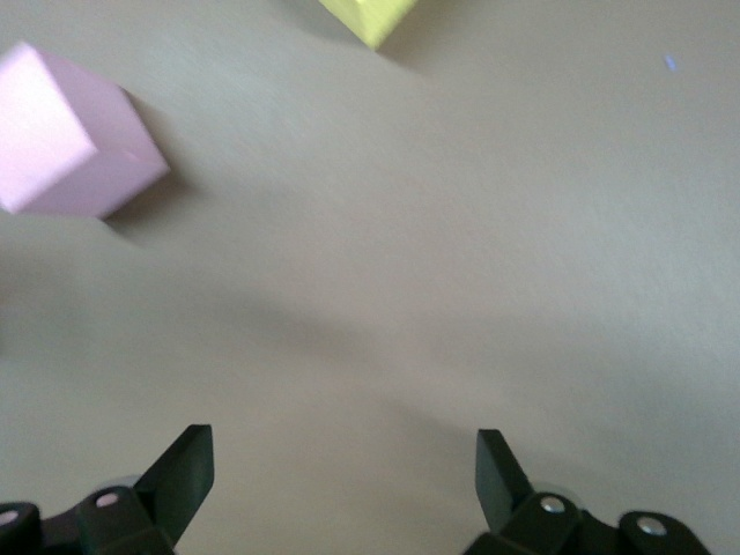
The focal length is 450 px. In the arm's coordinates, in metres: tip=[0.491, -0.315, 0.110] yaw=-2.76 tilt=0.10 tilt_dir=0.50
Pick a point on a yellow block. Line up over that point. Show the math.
Yellow block: pixel (371, 20)
Going straight down, the gripper lands at: (375, 363)
Gap right in the picture ≈ 0.005 m
Gap up in the picture ≈ 0.192 m
Picture right, in the arm's axes = (cos(yaw), sin(yaw)) = (cos(-2.76), sin(-2.76)) = (-0.928, -0.372)
Picture up, in the arm's axes = (-sin(yaw), cos(yaw)) = (0.372, -0.928)
Move = gap right · picture right + gap up · picture up = 0.005 · (-0.928, -0.372) + 0.192 · (0.372, -0.928) = (0.067, -0.180) m
Target = tip + move = (0.491, -0.315) + (0.067, -0.180) = (0.558, -0.495) m
Length of the move = √(0.067² + (-0.180)²) = 0.192 m
Lined up already (within 0.02 m)? 0.192 ≥ 0.02, so no
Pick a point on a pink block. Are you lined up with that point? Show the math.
Pink block: pixel (78, 150)
Going straight down, the gripper lands at: (375, 363)
Gap right in the picture ≈ -0.137 m
Gap up in the picture ≈ 0.124 m
Picture right, in the arm's axes = (cos(yaw), sin(yaw)) = (cos(-2.76), sin(-2.76)) = (-0.928, -0.372)
Picture up, in the arm's axes = (-sin(yaw), cos(yaw)) = (0.372, -0.928)
Move = gap right · picture right + gap up · picture up = -0.137 · (-0.928, -0.372) + 0.124 · (0.372, -0.928) = (0.173, -0.064) m
Target = tip + move = (0.491, -0.315) + (0.173, -0.064) = (0.664, -0.379) m
Length of the move = √(0.173² + (-0.064)²) = 0.184 m
Lined up (within 0.02 m)? 0.184 ≥ 0.02, so no
